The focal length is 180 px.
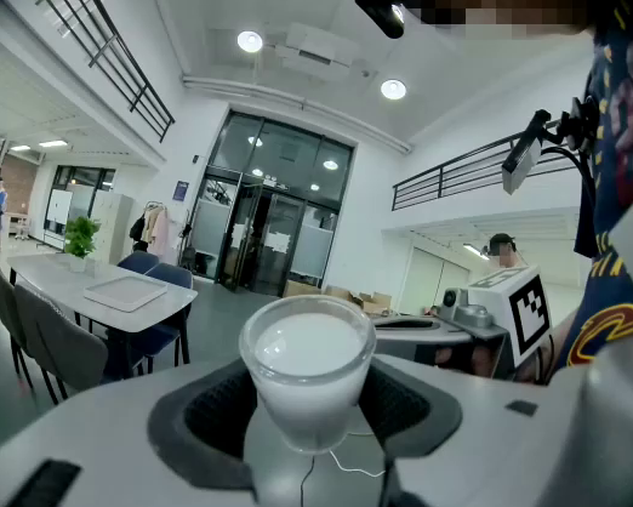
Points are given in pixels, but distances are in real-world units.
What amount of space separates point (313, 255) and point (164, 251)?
351.0cm

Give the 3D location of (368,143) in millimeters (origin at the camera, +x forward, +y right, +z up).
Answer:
(4638, 1431, 3043)

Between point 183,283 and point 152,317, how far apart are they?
0.59 m

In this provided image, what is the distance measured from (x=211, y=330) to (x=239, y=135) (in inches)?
182.94

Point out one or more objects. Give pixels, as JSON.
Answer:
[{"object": "cup", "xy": [309, 369]}]

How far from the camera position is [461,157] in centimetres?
285.1

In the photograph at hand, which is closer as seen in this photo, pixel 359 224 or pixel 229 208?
pixel 229 208

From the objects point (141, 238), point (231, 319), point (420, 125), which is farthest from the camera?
point (420, 125)

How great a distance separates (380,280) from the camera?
480.8cm

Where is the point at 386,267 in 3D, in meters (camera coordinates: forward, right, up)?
(4.854, 1.911, -0.366)

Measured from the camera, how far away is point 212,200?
400.1 cm

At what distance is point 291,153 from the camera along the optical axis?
14.753 ft

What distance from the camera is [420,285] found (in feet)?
17.26

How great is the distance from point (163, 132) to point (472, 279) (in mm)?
10933

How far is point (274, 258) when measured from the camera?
4.40 m

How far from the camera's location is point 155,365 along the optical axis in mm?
1045

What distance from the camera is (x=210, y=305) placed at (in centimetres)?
270.7

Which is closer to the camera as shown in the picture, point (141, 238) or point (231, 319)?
point (231, 319)
